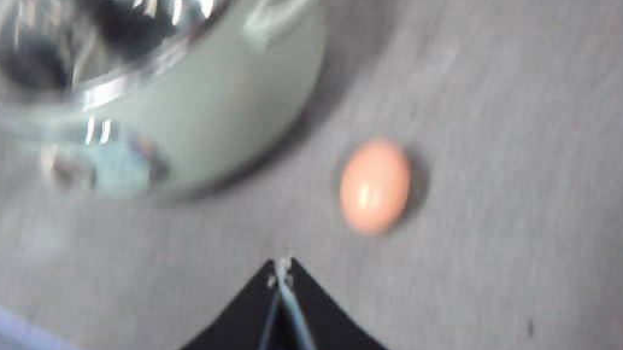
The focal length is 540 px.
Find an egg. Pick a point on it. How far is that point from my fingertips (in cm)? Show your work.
Where the fingertips would meet: pixel (281, 273), depth ~ 13.4 cm
Egg: pixel (375, 185), depth ~ 33.2 cm
Ahead = object depth - fingertip depth = 33.2 - 13.4 = 19.8 cm
Right of the fingertips ~ 5.7 cm
Down from the fingertips ~ -1.6 cm
Distance = sqrt(ahead**2 + right**2 + down**2) = sqrt(19.8**2 + 5.7**2 + (-1.6)**2) = 20.7 cm
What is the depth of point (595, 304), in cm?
29.3
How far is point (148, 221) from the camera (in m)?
0.43
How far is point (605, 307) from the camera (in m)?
0.29
